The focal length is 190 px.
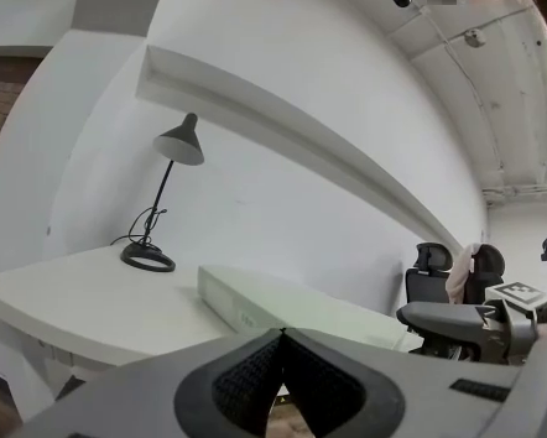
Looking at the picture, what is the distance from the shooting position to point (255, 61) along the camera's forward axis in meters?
0.692

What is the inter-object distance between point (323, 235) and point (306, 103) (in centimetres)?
66.2

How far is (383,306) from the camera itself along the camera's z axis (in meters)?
1.191

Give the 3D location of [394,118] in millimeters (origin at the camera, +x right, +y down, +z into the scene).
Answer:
(839, -729, 1105)

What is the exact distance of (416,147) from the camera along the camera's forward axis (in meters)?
1.220

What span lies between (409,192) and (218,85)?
4.284 feet

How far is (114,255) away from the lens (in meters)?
0.409

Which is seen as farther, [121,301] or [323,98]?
[323,98]

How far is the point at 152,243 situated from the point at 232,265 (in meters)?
0.331

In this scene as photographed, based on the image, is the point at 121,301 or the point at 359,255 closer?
the point at 121,301

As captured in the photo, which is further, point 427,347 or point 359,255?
point 359,255

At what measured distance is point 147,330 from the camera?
0.577 feet

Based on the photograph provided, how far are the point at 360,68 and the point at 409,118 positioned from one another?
0.585m

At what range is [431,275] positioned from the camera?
3.241 ft

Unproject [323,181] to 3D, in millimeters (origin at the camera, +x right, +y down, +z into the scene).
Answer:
(271, -208, 994)

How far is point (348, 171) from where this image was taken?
42.41 inches

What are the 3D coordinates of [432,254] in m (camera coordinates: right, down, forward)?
(1.090, 0.228, 1.030)

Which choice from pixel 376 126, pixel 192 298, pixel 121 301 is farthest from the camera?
pixel 376 126

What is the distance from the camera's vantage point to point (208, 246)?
2.429 feet

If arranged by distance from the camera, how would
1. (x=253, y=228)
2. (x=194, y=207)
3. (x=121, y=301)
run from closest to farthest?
(x=121, y=301) < (x=194, y=207) < (x=253, y=228)

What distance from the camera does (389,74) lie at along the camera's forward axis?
3.793 feet

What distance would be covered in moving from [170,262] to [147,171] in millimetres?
404

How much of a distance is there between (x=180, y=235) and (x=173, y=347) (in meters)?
0.596
